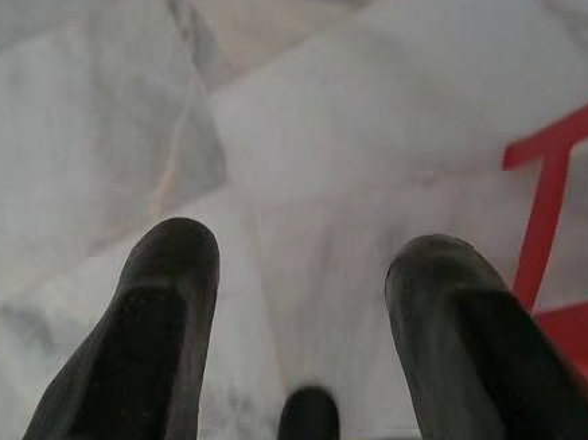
> What is the direct line distance between point (362, 284) and point (65, 92)? [centimetres] Digits only.
48.5
> What's the z-distance of point (42, 12) from the camera? [centimetres] Digits only.
79.4
> Depth reading at point (490, 4)? [centimetres] Digits only.
86.8
